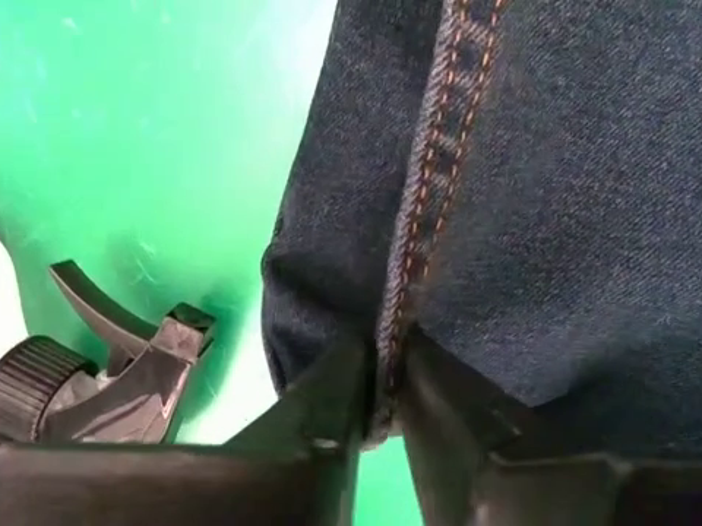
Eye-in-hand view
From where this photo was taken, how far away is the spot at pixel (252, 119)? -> Approximately 13.5 centimetres
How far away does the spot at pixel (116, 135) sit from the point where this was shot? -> Approximately 14.5 centimetres
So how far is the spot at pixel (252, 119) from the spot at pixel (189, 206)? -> Approximately 3.5 centimetres
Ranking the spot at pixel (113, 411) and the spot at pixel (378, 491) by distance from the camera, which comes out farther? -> The spot at pixel (378, 491)
